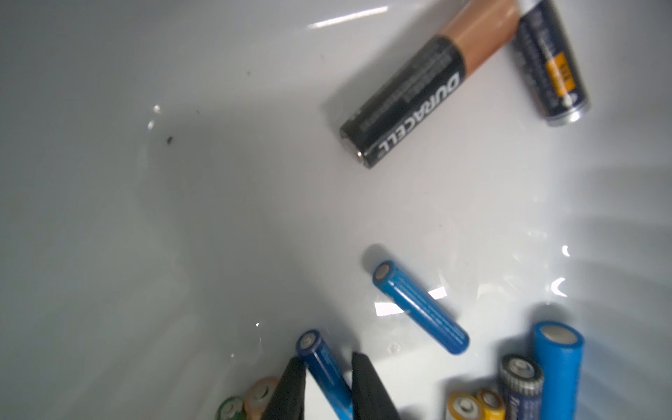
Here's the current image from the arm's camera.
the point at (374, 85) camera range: 67 millimetres.
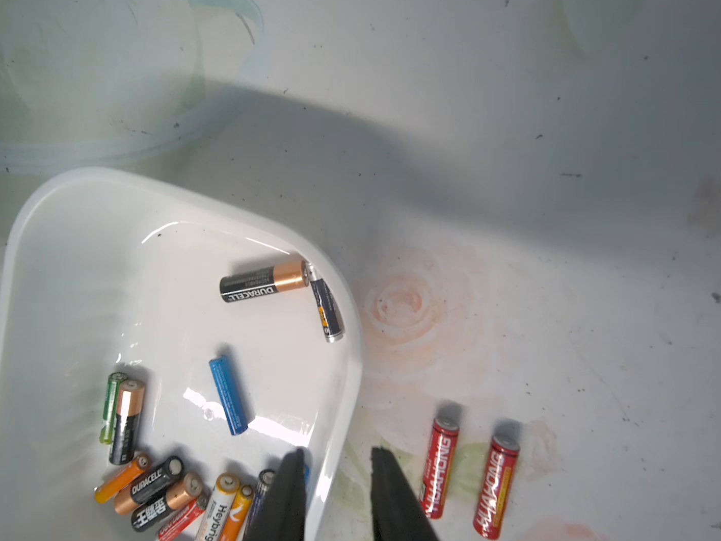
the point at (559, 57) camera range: 174 millimetres.
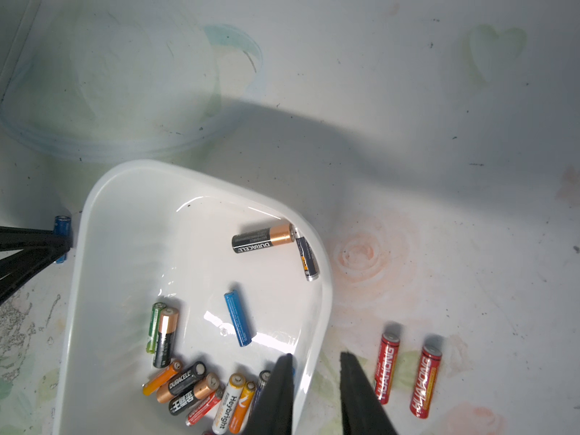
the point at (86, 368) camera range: 191 millimetres.
